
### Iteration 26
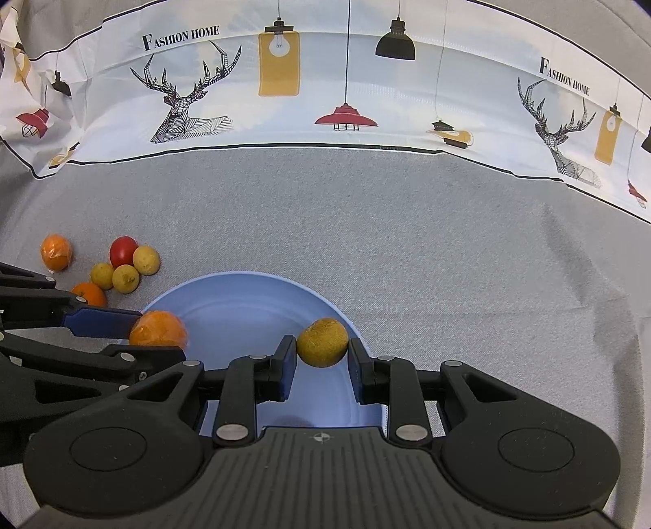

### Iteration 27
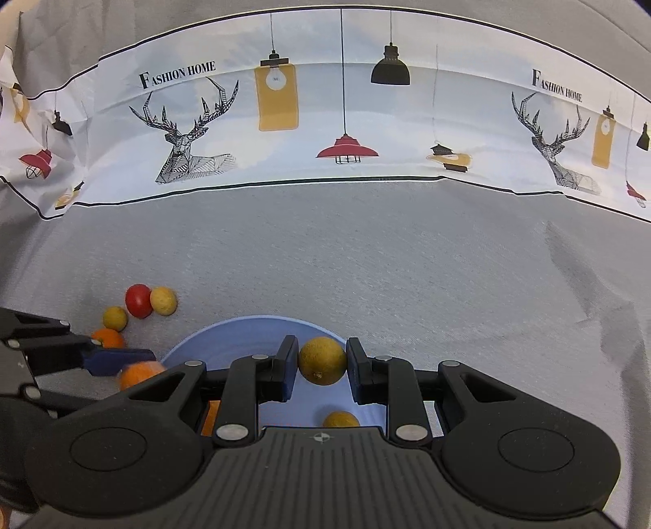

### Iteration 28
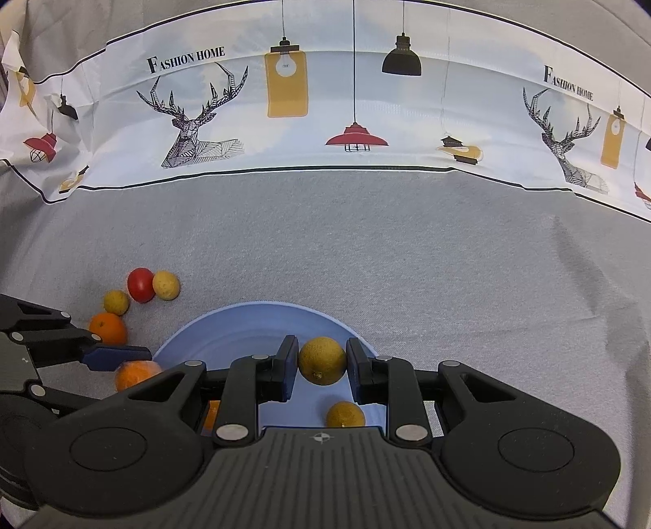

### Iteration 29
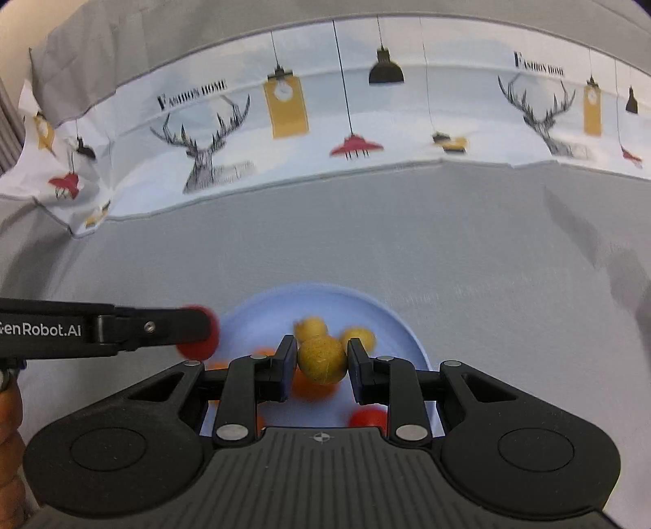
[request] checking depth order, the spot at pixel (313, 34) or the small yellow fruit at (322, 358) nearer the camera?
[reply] The small yellow fruit at (322, 358)
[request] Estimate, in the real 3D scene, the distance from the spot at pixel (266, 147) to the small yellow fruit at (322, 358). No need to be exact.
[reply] About 16 inches
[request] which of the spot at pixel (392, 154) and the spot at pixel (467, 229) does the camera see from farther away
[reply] The spot at pixel (392, 154)
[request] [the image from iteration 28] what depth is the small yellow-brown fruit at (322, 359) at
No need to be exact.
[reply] About 5 inches
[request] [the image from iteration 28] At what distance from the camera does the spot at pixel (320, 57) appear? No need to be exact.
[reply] About 14 inches
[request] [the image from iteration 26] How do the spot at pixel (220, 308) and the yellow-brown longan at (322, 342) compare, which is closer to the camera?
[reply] The yellow-brown longan at (322, 342)
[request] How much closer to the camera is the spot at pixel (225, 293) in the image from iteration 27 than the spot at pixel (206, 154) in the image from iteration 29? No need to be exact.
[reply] 8 inches
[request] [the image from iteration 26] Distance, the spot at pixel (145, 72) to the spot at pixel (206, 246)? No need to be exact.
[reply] About 14 inches
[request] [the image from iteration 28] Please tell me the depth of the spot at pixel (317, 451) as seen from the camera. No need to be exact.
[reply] About 2 inches
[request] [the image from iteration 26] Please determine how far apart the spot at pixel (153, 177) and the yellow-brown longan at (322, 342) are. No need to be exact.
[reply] About 12 inches
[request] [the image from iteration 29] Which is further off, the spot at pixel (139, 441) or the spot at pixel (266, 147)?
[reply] The spot at pixel (266, 147)
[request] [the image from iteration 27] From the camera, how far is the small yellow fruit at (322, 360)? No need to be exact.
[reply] About 5 inches
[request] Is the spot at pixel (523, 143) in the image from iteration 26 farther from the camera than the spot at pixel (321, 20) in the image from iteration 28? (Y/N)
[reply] Y
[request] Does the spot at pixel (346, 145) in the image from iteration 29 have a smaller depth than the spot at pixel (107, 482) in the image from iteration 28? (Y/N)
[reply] N
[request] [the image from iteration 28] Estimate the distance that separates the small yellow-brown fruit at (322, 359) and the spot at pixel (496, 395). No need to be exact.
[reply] About 3 inches
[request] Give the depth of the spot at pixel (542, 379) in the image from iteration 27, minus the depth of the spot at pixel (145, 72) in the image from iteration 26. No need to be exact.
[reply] -5 inches
